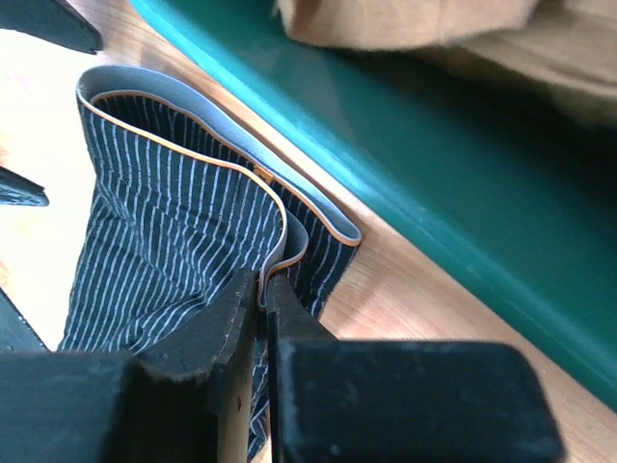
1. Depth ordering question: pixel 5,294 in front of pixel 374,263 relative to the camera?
Nope.
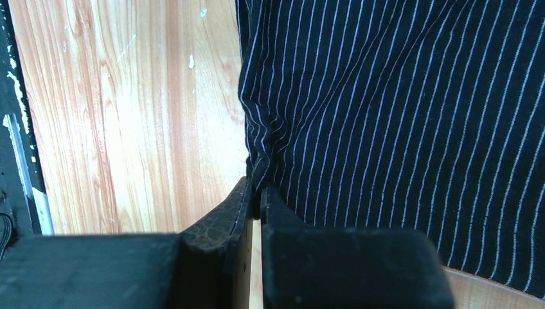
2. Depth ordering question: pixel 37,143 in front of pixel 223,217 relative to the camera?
Nope.
